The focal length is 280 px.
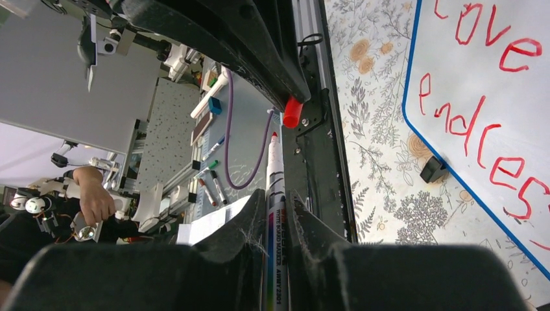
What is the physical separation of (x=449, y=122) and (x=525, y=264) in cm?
13.9

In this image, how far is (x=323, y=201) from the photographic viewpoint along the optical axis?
0.440 meters

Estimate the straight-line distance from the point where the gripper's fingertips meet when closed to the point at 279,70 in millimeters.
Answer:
84

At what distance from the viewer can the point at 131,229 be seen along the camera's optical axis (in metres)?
1.018

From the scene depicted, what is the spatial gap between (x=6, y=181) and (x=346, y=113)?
3.218 meters

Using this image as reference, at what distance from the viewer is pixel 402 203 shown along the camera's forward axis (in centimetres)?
34.1

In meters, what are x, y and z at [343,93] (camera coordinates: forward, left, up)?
(0.475, -0.111, 0.111)

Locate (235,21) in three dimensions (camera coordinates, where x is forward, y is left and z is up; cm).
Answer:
(15.5, 2.3, 7.6)

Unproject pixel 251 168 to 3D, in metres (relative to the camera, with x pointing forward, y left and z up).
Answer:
(0.628, 0.058, -0.022)

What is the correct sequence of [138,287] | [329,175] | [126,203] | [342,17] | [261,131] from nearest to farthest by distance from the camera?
[138,287]
[329,175]
[342,17]
[261,131]
[126,203]

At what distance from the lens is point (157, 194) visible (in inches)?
40.01

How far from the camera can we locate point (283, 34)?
19.7cm

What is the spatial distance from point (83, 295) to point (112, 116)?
248.0 centimetres

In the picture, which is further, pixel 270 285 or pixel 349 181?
pixel 349 181

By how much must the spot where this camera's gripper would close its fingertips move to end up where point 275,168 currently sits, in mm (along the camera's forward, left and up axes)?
(8, 0, 13)

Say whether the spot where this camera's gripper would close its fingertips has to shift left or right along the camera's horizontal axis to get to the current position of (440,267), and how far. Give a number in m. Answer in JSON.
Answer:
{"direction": "right", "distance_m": 0.019}

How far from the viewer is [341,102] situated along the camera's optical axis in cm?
47.3

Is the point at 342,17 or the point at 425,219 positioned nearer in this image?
the point at 425,219

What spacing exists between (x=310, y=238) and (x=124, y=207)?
106.3cm

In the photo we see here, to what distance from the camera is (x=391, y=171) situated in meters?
0.366

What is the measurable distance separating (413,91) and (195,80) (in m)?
2.663

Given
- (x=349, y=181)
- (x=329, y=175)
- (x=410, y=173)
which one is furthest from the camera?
(x=329, y=175)

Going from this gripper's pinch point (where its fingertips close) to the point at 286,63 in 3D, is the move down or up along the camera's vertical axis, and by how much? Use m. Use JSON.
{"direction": "up", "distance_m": 0.083}

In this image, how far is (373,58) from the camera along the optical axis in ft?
1.457

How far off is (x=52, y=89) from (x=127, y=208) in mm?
1564

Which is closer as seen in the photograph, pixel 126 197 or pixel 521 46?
pixel 521 46

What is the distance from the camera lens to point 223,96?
880mm
